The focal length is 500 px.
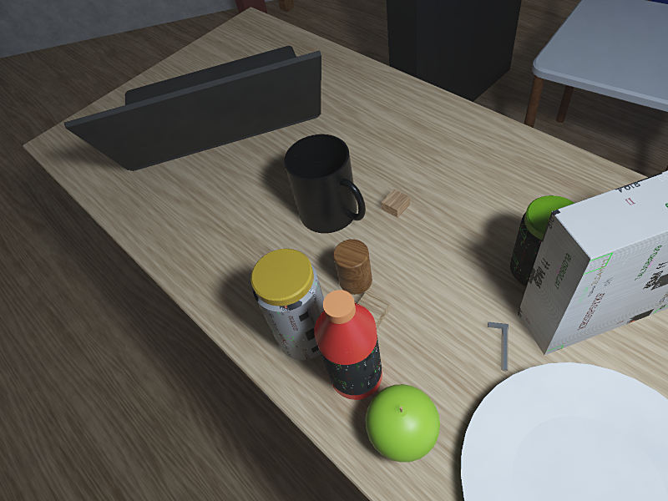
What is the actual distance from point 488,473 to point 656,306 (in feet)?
0.93

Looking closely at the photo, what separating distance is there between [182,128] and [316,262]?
0.30 metres

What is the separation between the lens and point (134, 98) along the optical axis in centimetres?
100.6

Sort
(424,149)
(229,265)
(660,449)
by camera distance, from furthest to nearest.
1. (424,149)
2. (229,265)
3. (660,449)

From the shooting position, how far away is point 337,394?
23.61 inches

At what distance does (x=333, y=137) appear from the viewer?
2.308ft

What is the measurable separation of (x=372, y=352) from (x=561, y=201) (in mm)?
285

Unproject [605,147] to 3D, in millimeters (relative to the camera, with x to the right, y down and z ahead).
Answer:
(930, -353, 1708)

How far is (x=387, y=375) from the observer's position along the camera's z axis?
60.6 centimetres

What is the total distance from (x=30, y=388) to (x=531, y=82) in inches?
80.15

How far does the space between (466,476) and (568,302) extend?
8.02 inches

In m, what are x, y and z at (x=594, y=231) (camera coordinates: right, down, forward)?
(0.235, -0.017, 0.450)

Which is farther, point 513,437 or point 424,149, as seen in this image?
point 424,149

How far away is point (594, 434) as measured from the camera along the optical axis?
0.53m

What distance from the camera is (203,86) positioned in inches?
26.66

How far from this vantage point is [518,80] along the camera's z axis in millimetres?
1978

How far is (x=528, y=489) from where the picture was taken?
51.0cm

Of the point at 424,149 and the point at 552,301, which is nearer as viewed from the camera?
the point at 552,301

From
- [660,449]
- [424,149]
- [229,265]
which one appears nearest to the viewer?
[660,449]

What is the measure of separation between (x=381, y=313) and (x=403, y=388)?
0.13 metres

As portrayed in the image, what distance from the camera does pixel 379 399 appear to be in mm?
524

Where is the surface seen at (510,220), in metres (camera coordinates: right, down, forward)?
(0.254, -0.044, 0.719)
